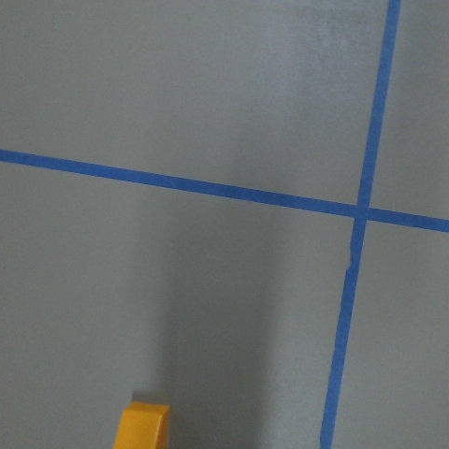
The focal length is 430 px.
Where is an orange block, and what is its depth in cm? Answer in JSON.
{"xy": [143, 423], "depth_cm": 31.9}
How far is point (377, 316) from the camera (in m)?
0.342
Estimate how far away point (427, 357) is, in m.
0.339
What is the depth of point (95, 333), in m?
0.353
